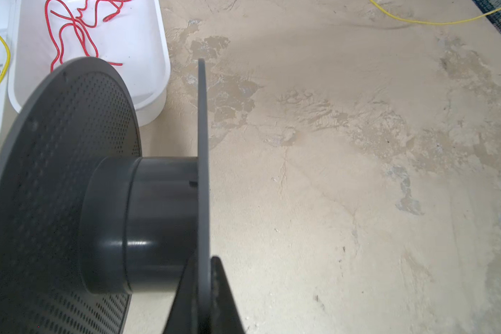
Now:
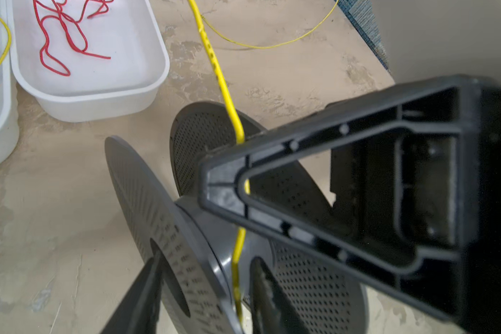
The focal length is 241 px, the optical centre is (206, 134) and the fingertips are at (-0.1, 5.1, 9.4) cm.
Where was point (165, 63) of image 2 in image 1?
[165, 68]
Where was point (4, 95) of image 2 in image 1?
out of view
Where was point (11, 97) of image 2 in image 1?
[4, 115]
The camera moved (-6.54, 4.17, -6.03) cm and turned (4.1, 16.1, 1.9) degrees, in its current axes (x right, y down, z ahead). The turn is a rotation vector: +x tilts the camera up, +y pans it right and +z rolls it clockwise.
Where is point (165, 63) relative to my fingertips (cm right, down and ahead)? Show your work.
Same point in image 1: (165, 68)
Lens distortion: small
Corrected for the turn = (165, 68) rotated by (-4.1, -16.1, -1.9) degrees = (89, 84)
Disparity in x = 89 − 165 = -76 px
Pixels from centre = 89 − 206 = -117 px
Depth = (focal length × move right − pixels from centre × move ahead) ÷ disparity = (241 × (-6.54) − (-117) × (-6.03)) ÷ (-76) = (-1576.14 − 705.51) ÷ (-76) = -2281.65 ÷ (-76) = 30.0 cm
Right of the camera ≈ -5.1 cm
Down from the camera ≈ -8.3 cm
Offset = (right, down, depth) − fingertips = (-5.1, -8.3, 30.0) − (-0.1, 5.1, 9.4) = (-5.0, -13.4, 20.6) cm
Between the fingers? no
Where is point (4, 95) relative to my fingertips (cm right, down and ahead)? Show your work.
Same point in image 1: out of view, so can't triangulate
Estimated depth ≈ 22.4 cm
Right of the camera ≈ -18.7 cm
Down from the camera ≈ -3.4 cm
Offset = (right, down, depth) − fingertips = (-18.7, -3.4, 22.4) − (-0.1, 5.1, 9.4) = (-18.6, -8.5, 13.0) cm
Between the fingers? no
